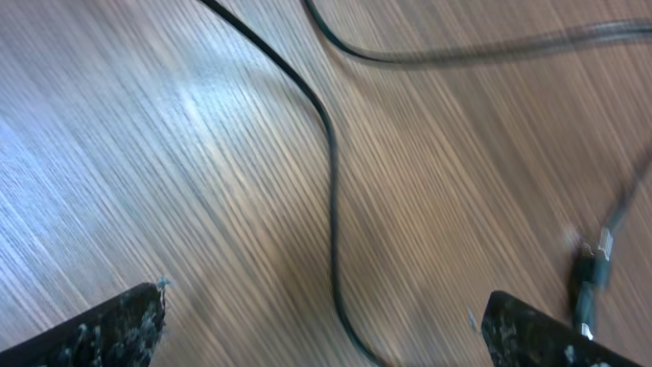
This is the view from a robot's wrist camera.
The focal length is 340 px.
Of the spot at pixel column 580, row 173 and the spot at pixel column 304, row 100, which sits deeper in the scene?
Answer: the spot at pixel column 580, row 173
Is it the case that the spot at pixel column 99, row 21 lies farther from the camera than the spot at pixel column 561, row 246? (Y/N)
Answer: N
Determine the distance from the spot at pixel column 169, row 236 to the spot at pixel column 405, row 255. Use centimetres.
Answer: 10.8 cm
Please determine how far apart the spot at pixel column 304, row 100 and the spot at pixel column 580, row 173 are. Use centimetres.
Answer: 15.2 cm
